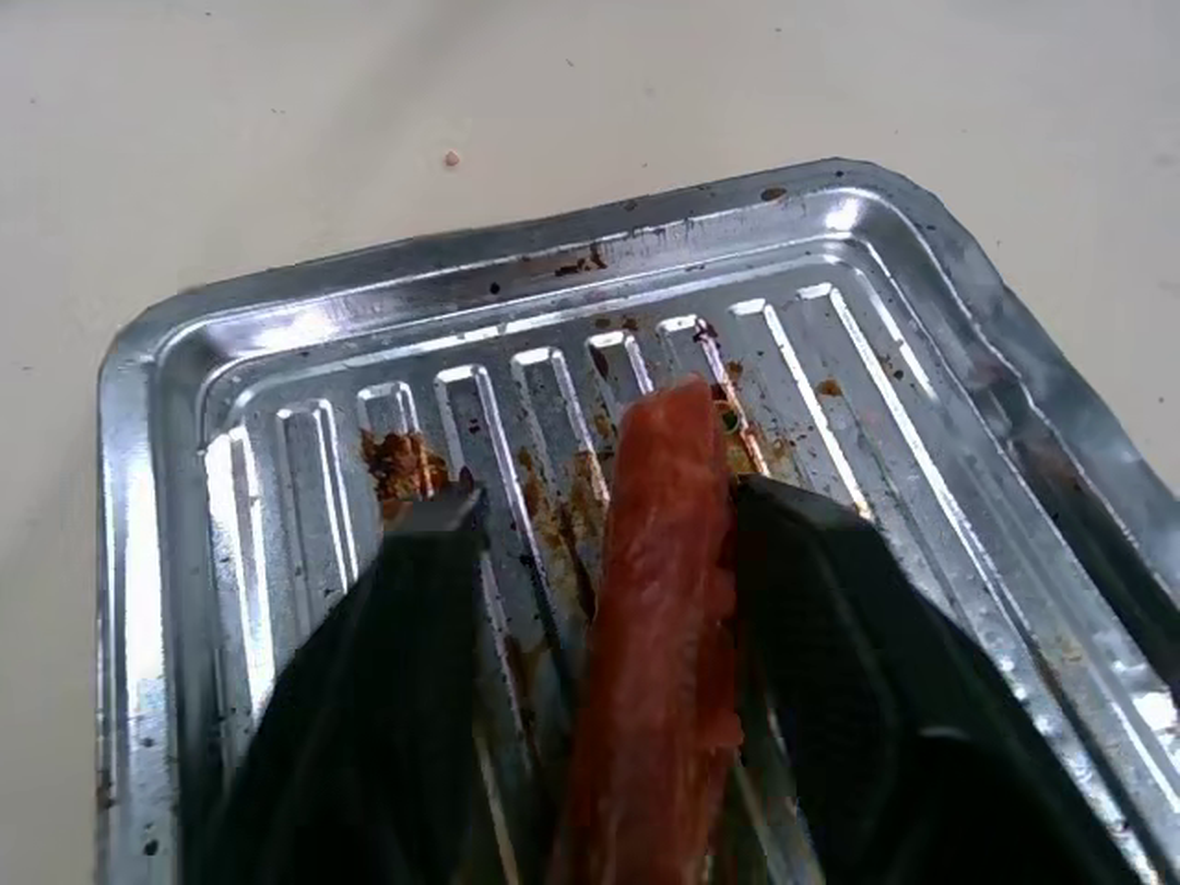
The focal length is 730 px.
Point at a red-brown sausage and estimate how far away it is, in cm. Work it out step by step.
Position in the image: (666, 552)
Edges: (594, 625), (735, 647)
Size in pixels = √((735 - 594)² + (647 - 625)²) = 143 px
Real size ≈ 1.8 cm
Depth = focal length · real size / size in pixels = 730 · 1.8 / 143 = 9.2 cm
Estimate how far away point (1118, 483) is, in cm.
10.7
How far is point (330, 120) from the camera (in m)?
0.159
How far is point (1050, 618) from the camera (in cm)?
10.7
